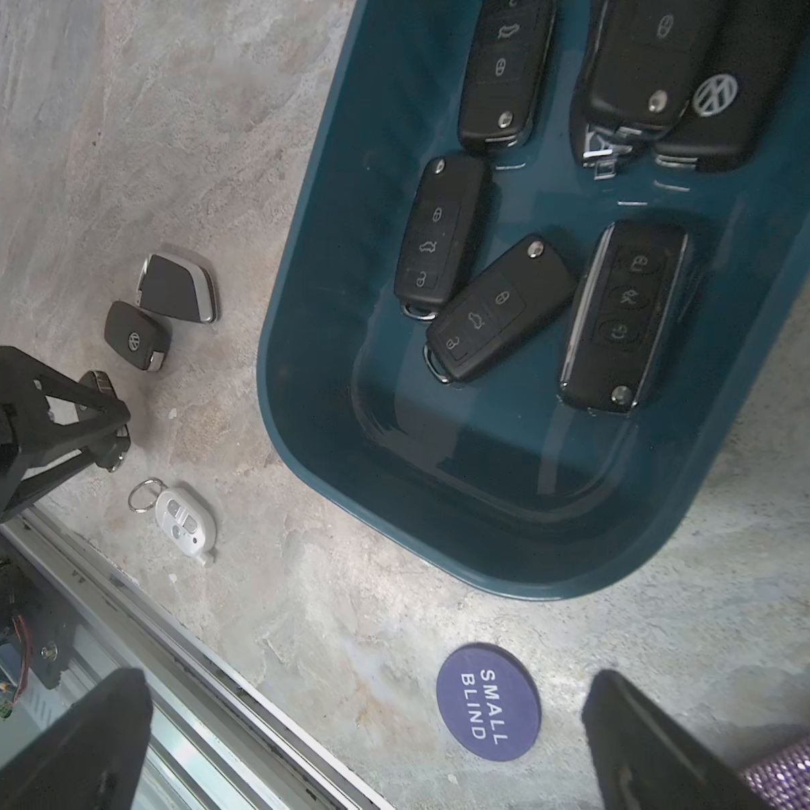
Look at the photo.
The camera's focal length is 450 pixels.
Say the depth of the key fob at 523,288. A rough figure will do.
Answer: The key fob at 523,288 has a depth from the camera of 194 millimeters.
Say the depth of the car key at 509,46. A rough figure will do.
Answer: The car key at 509,46 has a depth from the camera of 196 millimeters.
Say the depth of the black VW key at 649,38. A rough figure will do.
Answer: The black VW key at 649,38 has a depth from the camera of 154 millimeters.
